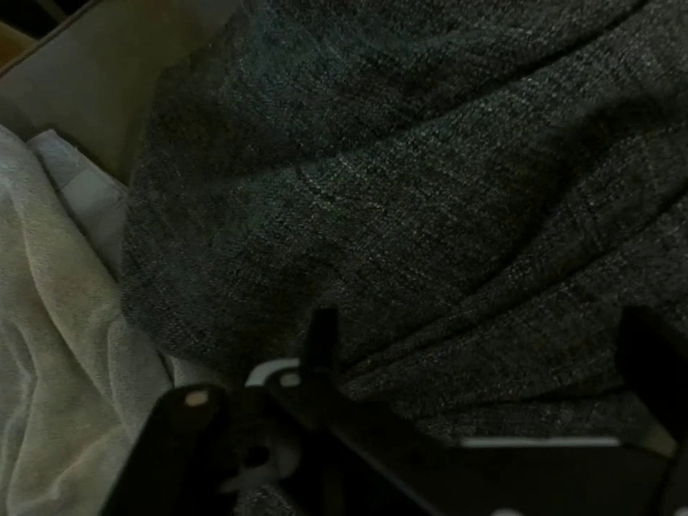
Question: Quick one: pixel x=48, y=142 or pixel x=612, y=492, which is farther out from the camera?
Answer: Pixel x=48, y=142

Question: Quick one: pixel x=501, y=31 or pixel x=527, y=485, which is farther out from the camera?
Answer: Pixel x=501, y=31

Question: Quick one: pixel x=43, y=433 or pixel x=510, y=33, which is farther out from the camera?
Answer: Pixel x=43, y=433

